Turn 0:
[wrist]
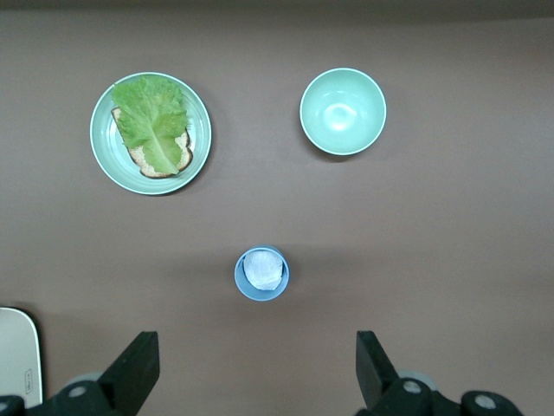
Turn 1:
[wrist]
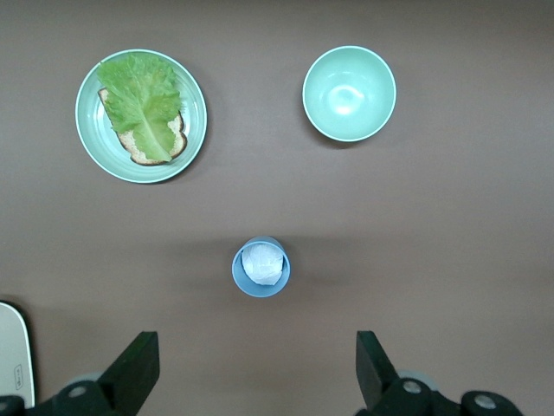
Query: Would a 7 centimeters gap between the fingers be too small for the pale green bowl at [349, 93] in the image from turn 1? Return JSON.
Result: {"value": true}
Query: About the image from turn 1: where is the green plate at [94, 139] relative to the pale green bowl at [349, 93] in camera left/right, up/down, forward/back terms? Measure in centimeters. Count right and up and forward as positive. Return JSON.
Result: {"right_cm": -39.9, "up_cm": -7.2, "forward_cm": 0.1}
